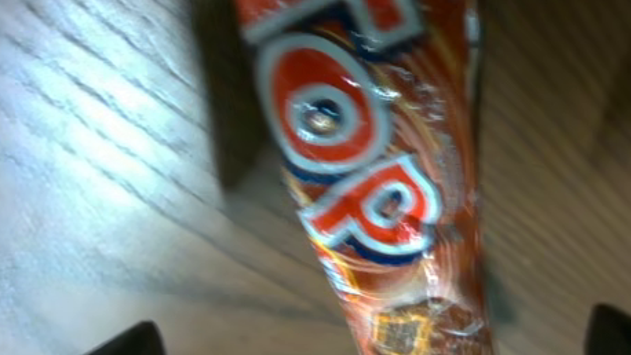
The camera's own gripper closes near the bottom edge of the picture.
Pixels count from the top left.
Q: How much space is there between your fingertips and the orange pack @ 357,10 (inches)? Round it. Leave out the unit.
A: 3
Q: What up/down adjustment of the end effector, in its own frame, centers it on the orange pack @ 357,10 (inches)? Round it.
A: up: 3
